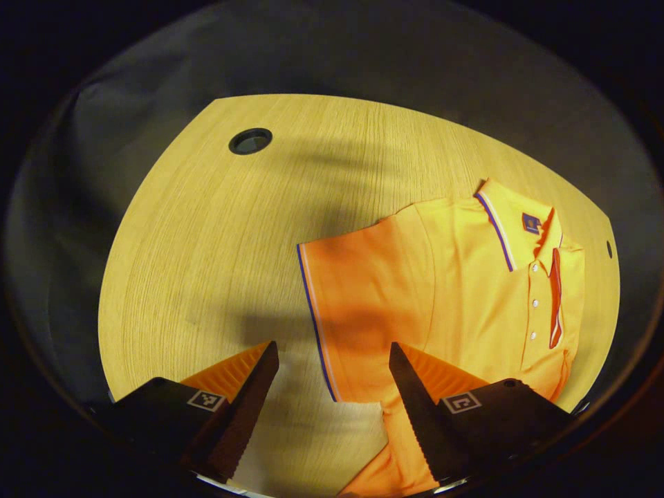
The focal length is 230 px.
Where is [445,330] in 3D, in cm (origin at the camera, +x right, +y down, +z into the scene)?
(10.2, 8.2, 16.7)

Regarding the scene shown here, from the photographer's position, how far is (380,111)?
25.9 centimetres

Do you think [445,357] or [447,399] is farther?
[445,357]

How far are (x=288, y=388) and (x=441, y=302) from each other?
161 millimetres

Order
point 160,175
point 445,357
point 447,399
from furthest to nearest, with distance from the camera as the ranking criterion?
1. point 160,175
2. point 445,357
3. point 447,399

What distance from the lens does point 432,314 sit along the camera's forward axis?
0.567 ft

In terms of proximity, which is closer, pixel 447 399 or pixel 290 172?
pixel 447 399

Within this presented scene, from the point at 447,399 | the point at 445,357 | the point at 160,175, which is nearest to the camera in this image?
the point at 447,399

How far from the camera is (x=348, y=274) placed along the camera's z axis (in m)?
0.187

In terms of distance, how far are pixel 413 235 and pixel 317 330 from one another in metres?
0.130

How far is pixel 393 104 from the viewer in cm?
26.2

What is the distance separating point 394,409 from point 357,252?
169 millimetres

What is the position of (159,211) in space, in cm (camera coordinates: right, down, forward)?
(-20.1, -5.0, 19.7)

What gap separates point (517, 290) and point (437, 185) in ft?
0.544

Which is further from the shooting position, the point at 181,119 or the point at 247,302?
the point at 181,119

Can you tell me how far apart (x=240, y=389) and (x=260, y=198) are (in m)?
0.187

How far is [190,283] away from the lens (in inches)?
6.95

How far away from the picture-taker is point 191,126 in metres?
0.244

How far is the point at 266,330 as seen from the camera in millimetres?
169

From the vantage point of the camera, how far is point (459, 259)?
19.0 cm

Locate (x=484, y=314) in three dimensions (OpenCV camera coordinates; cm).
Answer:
(15.1, 7.2, 17.2)

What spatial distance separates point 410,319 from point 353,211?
0.406 feet

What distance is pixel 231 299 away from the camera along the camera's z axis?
6.89 inches
